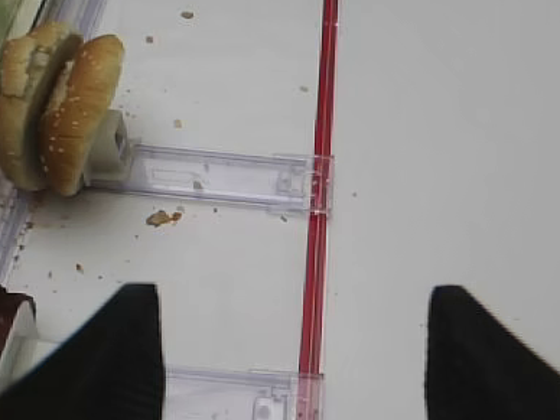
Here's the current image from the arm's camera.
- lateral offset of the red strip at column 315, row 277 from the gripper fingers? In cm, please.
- right by 1.2 cm
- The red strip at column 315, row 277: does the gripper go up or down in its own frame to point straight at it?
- down
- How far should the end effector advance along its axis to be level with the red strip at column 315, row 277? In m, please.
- 0.224 m
